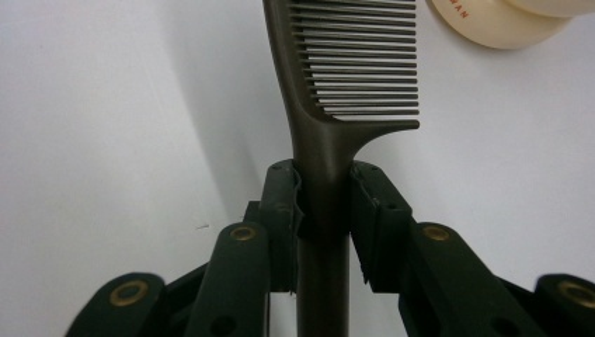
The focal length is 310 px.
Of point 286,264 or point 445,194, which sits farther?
point 445,194

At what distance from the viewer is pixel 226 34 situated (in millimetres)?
162

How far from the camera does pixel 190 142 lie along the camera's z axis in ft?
0.499

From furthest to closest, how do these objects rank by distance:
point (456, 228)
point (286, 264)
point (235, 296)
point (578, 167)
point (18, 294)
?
1. point (578, 167)
2. point (456, 228)
3. point (18, 294)
4. point (286, 264)
5. point (235, 296)

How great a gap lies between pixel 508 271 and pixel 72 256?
9.03 inches

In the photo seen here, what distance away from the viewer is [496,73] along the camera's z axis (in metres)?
0.191

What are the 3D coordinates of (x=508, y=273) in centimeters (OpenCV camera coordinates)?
(12.3, 6.1, 17.6)

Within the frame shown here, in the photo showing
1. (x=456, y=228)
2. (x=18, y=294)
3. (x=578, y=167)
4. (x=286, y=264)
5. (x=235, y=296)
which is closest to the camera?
(x=235, y=296)

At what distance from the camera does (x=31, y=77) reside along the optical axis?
0.142 metres

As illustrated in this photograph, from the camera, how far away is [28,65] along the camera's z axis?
0.467 ft

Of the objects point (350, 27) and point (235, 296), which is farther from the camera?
point (350, 27)

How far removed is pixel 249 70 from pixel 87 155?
0.088m

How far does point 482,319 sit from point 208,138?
0.135 m

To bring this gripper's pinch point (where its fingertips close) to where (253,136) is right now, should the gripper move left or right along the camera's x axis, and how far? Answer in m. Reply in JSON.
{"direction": "left", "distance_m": 0.031}

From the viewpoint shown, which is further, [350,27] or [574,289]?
[350,27]

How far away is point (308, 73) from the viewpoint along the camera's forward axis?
0.090 meters

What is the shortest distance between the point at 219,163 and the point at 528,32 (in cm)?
18.3

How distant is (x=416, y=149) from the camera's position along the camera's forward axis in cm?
17.5

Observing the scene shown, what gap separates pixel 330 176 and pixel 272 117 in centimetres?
7.9

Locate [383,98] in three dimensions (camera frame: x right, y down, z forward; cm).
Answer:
(2.7, -2.1, 9.5)

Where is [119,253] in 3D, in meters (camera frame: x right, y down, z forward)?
(-0.082, 0.040, 0.140)

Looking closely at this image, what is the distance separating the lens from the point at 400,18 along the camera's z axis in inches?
3.83

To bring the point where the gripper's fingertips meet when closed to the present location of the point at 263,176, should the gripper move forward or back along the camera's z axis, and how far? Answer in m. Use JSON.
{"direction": "forward", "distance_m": 0.044}

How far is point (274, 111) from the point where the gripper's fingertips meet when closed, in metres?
0.065

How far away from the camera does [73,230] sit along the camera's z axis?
0.138 meters

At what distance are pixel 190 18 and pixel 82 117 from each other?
2.86 inches

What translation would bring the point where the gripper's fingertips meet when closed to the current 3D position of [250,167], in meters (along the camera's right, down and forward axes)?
(-0.033, -0.007, 0.044)
